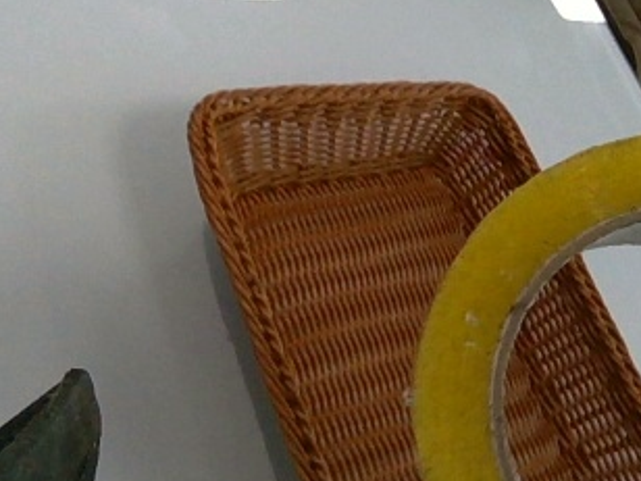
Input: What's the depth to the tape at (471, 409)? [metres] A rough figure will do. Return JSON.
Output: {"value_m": 0.14}
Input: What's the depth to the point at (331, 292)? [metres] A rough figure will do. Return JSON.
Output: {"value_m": 0.50}
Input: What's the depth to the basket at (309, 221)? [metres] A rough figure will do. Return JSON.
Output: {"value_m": 0.52}
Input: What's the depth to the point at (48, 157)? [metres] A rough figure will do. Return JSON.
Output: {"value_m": 0.49}
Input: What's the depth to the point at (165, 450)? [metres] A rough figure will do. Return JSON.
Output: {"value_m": 0.42}
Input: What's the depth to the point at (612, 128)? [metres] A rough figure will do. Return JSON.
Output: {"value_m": 0.75}
